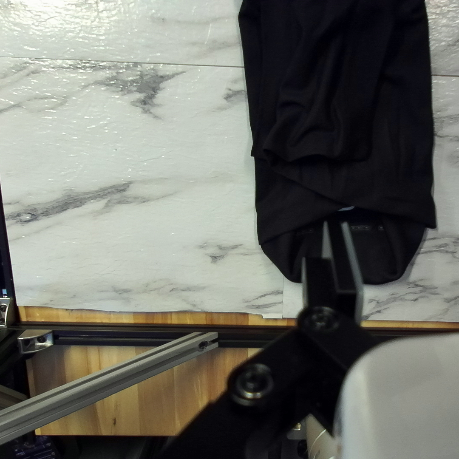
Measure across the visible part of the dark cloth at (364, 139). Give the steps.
True size ≈ 18.5 cm
Edges: (253, 144), (432, 137)
Size in the image = √((432 − 253)² + (144 − 137)²) = 179 px
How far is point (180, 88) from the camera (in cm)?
45.6
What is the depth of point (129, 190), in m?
0.48
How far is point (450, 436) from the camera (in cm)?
6.4
